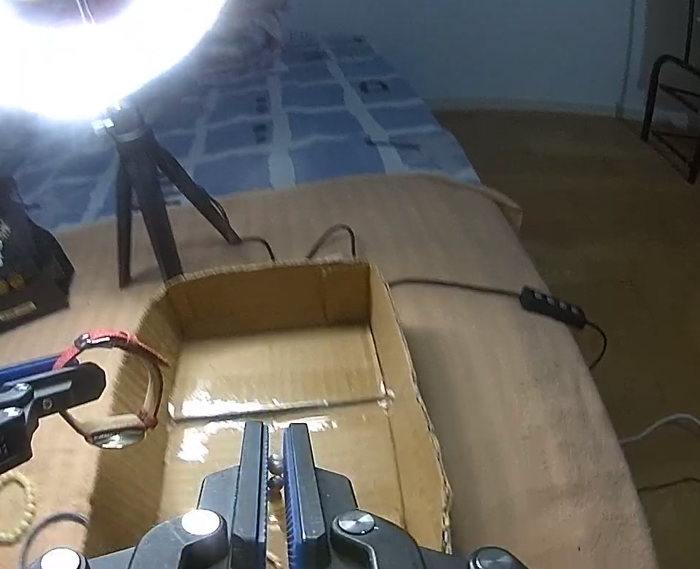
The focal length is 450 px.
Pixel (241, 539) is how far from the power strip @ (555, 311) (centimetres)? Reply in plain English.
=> 36.6 cm
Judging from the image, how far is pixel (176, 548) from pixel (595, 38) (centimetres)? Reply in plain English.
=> It comes to 203.3 cm.
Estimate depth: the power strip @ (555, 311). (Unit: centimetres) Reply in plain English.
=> The power strip @ (555, 311) sits about 37.4 cm away.
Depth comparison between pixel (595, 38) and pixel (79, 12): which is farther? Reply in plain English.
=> Pixel (595, 38) is more distant.
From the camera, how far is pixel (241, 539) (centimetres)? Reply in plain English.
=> Somewhere near 7.2 cm.
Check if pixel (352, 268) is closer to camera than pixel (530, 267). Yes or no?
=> yes
